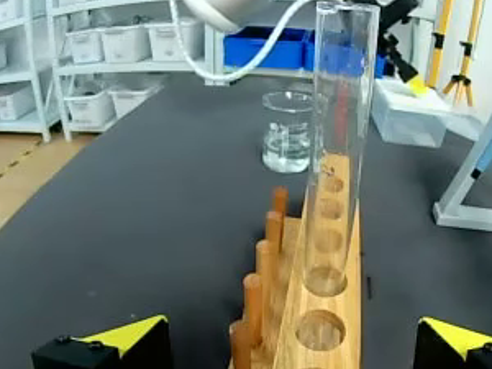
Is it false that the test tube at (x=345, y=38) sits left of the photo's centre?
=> Yes.
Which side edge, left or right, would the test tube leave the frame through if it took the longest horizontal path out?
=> Left.
